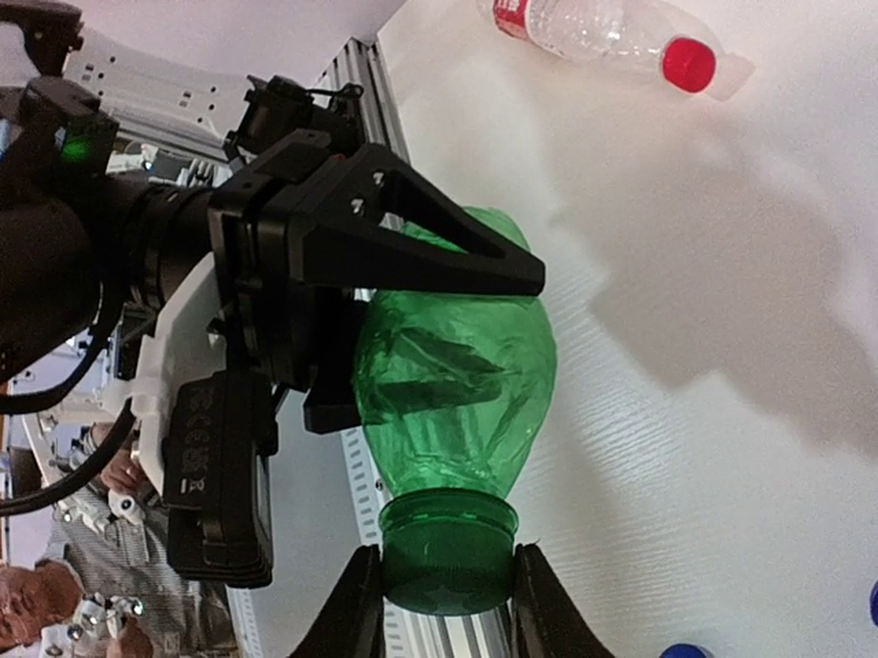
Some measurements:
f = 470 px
With y measured downward from the top of the image, whose center has the lower y number, the round red plastic cap at column 687, row 62 or the bottle at column 456, row 370?
Answer:
the round red plastic cap
If a robot asked for the item further right, in the camera's view, chose wrongly, which did it take, the round red plastic cap at column 687, row 62 or the green cap at column 449, row 538?
Answer:
the green cap
A gripper heading camera-right to come level with the red label at column 511, row 19 halts here. Which error is this, overshot or stopped short?
Answer:
stopped short
If the arm on the image's right takes whichever of the two is further right, which does it take, the bottle at column 456, row 370 or the round red plastic cap at column 687, row 62?
Answer:
the round red plastic cap
In a depth image where larger numbers mean farther from the camera, which would have the larger value, the bottle at column 456, row 370 or the red label at column 511, row 19?
Answer:
the red label
Towing the green cap at column 449, row 538 and the round red plastic cap at column 687, row 62 away from the lens together, is the round red plastic cap at column 687, row 62 the trailing one?
Answer:
no
